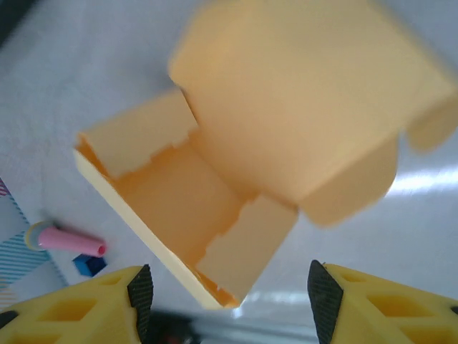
[request] Suppose a half-photo thumbnail must exclude the small blue block at pixel x=88, y=265. Which half, right or left, should it show?
[reply] right
[request] Which half, top or bottom, does the small blue block at pixel x=88, y=265 occupy after the frame is given a three-quarter turn clockwise?
[reply] bottom
